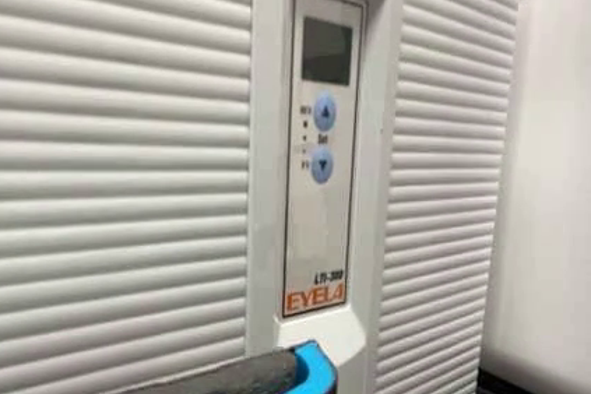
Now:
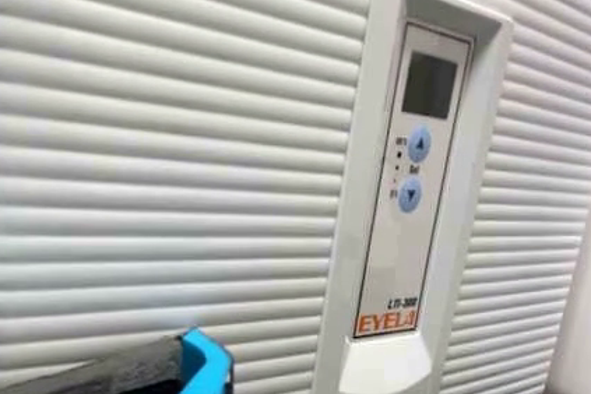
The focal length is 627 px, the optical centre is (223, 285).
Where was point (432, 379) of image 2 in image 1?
[368, 351]
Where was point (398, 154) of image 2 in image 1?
[304, 123]
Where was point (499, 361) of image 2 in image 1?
[432, 326]
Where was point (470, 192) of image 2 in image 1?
[381, 158]
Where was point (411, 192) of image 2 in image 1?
[322, 162]
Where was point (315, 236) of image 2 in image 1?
[228, 214]
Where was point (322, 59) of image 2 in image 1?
[211, 28]
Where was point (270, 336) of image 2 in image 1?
[194, 323]
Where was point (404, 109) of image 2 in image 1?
[304, 77]
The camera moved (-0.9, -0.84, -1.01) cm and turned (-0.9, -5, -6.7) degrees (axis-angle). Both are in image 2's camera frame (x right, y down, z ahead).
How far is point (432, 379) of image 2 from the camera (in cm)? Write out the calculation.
In image 1: (368, 351)
Lens distortion: small
Corrected for the turn = (368, 351) rotated by (0.9, 5, 6.7) degrees = (418, 363)
Shift in y = 363 − 379 = -16 px
Pixels from centre = 363 − 285 = 78 px
Depth = (focal length × move down − pixels from centre × move ahead) ÷ shift = (627 × (-0.84) − 78 × (-1.01)) ÷ (-16) = (-526.68 − (-78.78)) ÷ (-16) = -447.9 ÷ (-16) = 28.0 cm
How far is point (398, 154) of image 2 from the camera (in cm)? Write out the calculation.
In image 1: (304, 123)
Lens distortion: small
Corrected for the turn = (304, 123) rotated by (0.9, 5, 6.7) degrees = (380, 124)
Shift in y = 124 − 154 = -30 px
Pixels from centre = 124 − 285 = -161 px
Depth = (focal length × move down − pixels from centre × move ahead) ÷ shift = (627 × (-0.84) − (-161) × (-1.01)) ÷ (-30) = (-526.68 − 162.61) ÷ (-30) = -689.29 ÷ (-30) = 23.0 cm
